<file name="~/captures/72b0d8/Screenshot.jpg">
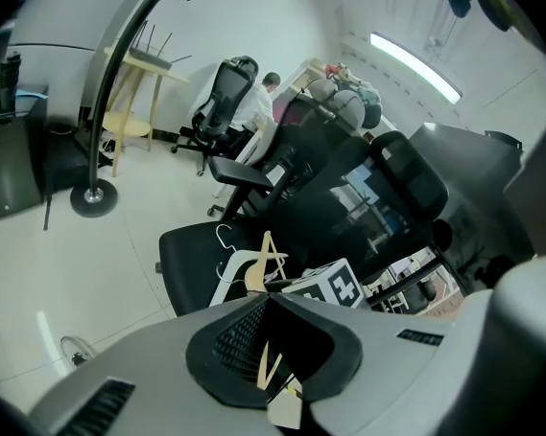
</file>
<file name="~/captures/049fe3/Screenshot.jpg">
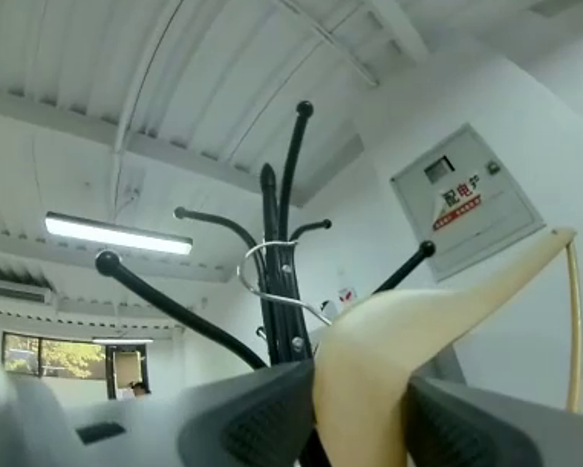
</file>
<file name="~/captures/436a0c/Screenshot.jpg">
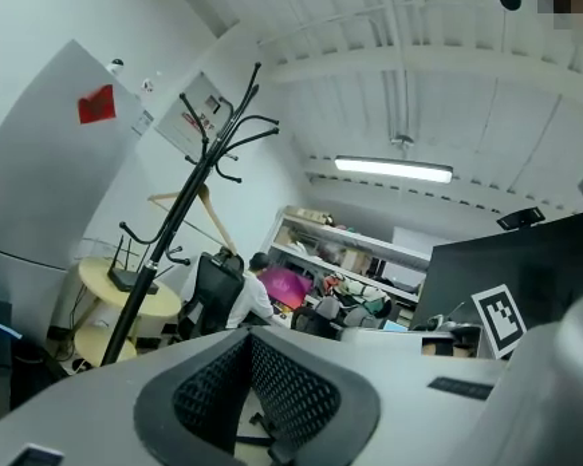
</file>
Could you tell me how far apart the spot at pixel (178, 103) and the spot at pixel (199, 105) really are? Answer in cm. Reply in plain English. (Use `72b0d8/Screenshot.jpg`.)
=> Somewhere around 22.4 cm.
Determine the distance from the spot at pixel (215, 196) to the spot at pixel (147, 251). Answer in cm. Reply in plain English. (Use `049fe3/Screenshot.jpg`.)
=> Approximately 133.5 cm.
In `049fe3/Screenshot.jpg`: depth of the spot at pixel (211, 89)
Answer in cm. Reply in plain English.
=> That's 139.4 cm.
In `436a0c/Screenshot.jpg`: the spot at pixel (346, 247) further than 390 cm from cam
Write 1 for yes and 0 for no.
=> 0
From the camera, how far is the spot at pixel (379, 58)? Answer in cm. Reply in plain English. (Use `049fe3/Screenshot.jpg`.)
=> That's 128.2 cm.
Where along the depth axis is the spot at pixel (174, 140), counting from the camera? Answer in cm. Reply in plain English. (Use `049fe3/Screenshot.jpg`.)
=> I'd estimate 165.3 cm.
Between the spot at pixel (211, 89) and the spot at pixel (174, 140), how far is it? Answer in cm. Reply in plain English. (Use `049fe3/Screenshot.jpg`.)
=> That's roughly 48.0 cm.
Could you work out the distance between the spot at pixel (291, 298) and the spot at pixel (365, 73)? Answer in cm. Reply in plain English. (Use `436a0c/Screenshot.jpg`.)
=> That's roughly 229.8 cm.
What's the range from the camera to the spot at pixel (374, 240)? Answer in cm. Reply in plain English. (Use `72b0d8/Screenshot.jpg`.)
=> I'd say 48.5 cm.
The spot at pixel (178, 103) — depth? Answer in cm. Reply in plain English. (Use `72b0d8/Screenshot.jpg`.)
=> Roughly 100.4 cm from the viewpoint.
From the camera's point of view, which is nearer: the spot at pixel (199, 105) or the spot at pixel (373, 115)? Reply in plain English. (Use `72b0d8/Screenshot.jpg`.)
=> Going with the spot at pixel (373, 115).
